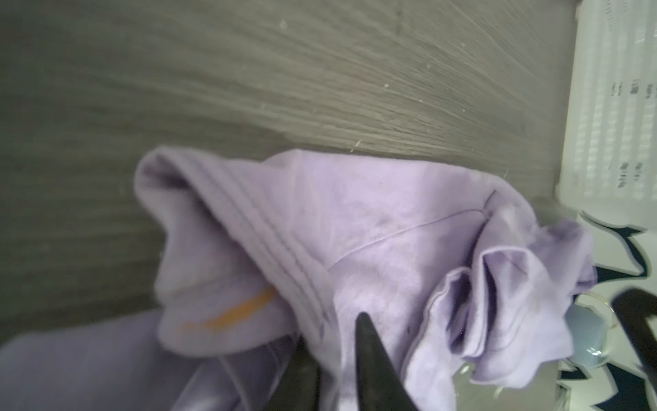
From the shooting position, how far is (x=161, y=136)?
0.268 feet

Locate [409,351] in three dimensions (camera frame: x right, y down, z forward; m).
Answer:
(0.037, 0.074, 0.118)

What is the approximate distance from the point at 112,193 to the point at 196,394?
7.1cm

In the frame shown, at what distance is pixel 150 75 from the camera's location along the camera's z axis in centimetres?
7.9

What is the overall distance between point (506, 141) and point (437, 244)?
167 mm

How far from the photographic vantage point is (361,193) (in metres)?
0.124

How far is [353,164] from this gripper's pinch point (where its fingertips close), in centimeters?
7.4

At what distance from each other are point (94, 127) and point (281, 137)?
0.201 feet

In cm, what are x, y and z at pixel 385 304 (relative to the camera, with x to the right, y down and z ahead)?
(2.5, 5.3, 12.0)

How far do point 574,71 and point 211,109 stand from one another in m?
0.468

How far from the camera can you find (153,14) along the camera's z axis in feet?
0.255

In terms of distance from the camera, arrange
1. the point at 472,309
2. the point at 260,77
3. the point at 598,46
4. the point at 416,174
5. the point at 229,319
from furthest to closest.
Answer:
the point at 598,46 → the point at 416,174 → the point at 472,309 → the point at 260,77 → the point at 229,319

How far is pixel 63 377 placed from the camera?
7.0 centimetres

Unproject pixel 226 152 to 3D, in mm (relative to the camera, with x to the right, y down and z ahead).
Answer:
(-45, -17, 94)

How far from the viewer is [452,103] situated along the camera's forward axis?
0.179 meters

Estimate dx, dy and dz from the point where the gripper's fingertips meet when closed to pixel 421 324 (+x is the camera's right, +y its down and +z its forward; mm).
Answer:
(48, 15, 33)

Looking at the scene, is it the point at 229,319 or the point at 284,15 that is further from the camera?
the point at 284,15

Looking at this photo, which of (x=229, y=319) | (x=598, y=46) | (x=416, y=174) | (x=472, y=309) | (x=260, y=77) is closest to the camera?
(x=229, y=319)

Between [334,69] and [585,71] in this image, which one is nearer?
[334,69]

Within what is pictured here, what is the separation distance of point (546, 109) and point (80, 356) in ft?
1.445

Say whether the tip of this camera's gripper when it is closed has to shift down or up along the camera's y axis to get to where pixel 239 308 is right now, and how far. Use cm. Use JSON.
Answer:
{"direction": "up", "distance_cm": 1.8}

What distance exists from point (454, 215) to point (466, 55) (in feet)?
0.407

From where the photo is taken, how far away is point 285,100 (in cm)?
10.5

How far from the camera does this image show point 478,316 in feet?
0.391

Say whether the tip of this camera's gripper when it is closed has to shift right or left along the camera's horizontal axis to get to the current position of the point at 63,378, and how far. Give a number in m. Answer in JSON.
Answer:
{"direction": "left", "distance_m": 0.082}

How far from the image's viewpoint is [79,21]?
6.9 cm

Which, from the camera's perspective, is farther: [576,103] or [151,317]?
[576,103]
